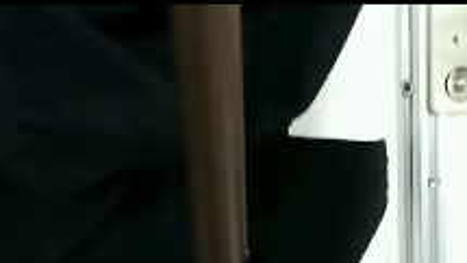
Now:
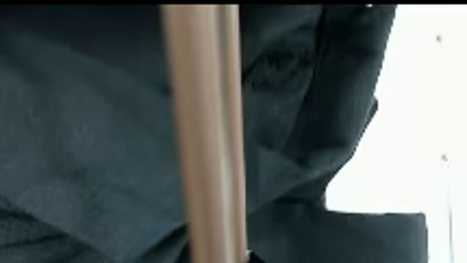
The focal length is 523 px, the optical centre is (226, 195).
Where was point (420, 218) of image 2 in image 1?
[380, 145]
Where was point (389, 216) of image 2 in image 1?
[350, 142]
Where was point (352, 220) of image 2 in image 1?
[313, 146]
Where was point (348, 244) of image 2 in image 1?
[309, 170]
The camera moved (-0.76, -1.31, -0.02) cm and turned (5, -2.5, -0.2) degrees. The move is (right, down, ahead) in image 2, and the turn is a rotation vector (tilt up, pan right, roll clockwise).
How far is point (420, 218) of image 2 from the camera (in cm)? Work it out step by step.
In image 1: (380, 145)
Lens distortion: small
Without the rotation = (380, 145) rotated by (-5, 2.5, 0.2) degrees = (404, 191)
Disparity in y = 191 − 218 = -27 px
Pixels from centre = 191 − 195 = -4 px
Depth = (focal length × move down − pixels from centre × move ahead) ÷ disparity = (523 × (-1.31) − (-4) × (-0.02)) ÷ (-27) = (-685.13 − 0.08) ÷ (-27) = -685.21 ÷ (-27) = 25.4 cm
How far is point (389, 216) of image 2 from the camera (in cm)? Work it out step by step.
In image 1: (350, 142)
Lens distortion: small
Without the rotation = (350, 142) rotated by (-5, 2.5, 0.2) degrees = (374, 188)
Disparity in y = 188 − 216 = -28 px
Pixels from centre = 188 − 195 = -7 px
Depth = (focal length × move down − pixels from centre × move ahead) ÷ disparity = (523 × (-1.31) − (-7) × (-0.02)) ÷ (-28) = (-685.13 − 0.14) ÷ (-28) = -685.27 ÷ (-28) = 24.5 cm
